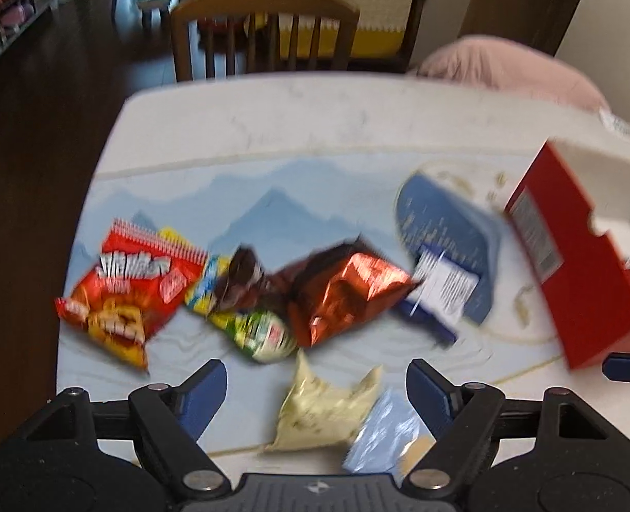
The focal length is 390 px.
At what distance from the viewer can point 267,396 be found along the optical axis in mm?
259

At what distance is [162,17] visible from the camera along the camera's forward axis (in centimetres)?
241.4

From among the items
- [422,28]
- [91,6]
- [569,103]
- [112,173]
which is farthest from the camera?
[91,6]

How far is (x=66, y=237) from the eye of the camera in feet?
3.908

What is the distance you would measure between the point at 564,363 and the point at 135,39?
9.556 feet

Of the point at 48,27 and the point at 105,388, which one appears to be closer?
the point at 105,388

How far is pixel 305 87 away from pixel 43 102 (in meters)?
2.046

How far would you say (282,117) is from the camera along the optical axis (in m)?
0.455

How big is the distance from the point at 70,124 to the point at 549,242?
201.4 cm

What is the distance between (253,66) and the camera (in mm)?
1916

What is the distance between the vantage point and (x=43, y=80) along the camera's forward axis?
1827mm

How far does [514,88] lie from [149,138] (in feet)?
2.595

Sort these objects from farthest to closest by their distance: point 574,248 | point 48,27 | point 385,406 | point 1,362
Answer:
point 48,27 → point 1,362 → point 574,248 → point 385,406

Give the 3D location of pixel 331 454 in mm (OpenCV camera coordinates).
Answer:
(11, 135, 239)

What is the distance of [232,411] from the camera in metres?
0.249

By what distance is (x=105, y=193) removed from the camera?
0.351 metres

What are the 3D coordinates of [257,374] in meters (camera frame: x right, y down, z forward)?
(-0.042, 0.085, 0.267)

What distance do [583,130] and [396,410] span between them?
718mm

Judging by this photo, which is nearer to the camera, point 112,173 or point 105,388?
point 105,388

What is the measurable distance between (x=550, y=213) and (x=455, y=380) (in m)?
0.194

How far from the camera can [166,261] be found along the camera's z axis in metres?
0.278

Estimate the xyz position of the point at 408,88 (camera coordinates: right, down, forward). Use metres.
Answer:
(0.144, -0.263, 0.551)

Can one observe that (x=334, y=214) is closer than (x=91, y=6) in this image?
Yes
